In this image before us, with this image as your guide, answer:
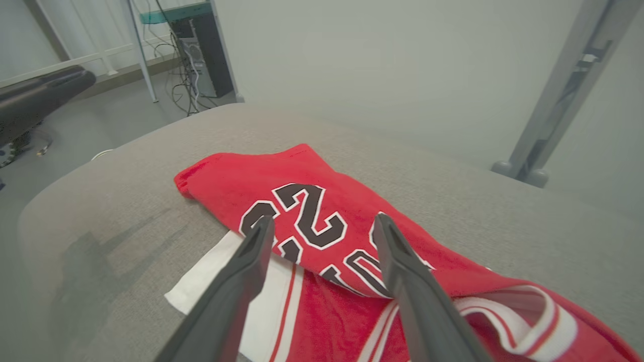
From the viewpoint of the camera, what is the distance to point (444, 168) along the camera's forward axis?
1.193ft

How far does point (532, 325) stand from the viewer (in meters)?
0.12

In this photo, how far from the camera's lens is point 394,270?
0.08m

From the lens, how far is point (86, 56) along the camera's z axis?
6.697ft

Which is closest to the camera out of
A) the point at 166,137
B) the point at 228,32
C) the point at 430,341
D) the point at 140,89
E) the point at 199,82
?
the point at 430,341

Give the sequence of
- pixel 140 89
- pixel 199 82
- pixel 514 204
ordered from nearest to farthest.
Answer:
pixel 514 204, pixel 199 82, pixel 140 89

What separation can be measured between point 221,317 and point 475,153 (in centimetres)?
69.8

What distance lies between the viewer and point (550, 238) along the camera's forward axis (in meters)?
0.25

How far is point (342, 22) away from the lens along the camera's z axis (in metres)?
0.62

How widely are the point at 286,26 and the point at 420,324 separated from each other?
2.834 ft

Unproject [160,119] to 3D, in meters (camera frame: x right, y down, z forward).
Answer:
(-1.047, -0.532, 1.606)

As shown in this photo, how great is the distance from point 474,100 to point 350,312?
56.9 centimetres

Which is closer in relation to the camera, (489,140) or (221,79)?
(489,140)

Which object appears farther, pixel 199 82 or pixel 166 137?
pixel 199 82

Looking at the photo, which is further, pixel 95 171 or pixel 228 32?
pixel 228 32

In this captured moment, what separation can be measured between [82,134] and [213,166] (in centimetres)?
190.5

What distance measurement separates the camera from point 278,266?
0.786 feet

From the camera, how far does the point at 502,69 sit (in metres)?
0.48

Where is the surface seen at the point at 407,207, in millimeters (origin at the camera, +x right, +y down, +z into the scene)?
(101, 7, 292)

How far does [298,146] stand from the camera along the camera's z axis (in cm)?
37.7

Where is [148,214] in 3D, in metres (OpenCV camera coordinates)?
(-0.222, 0.017, 0.316)

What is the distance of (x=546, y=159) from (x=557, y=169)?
0.03 metres

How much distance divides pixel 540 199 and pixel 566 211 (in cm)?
2.9
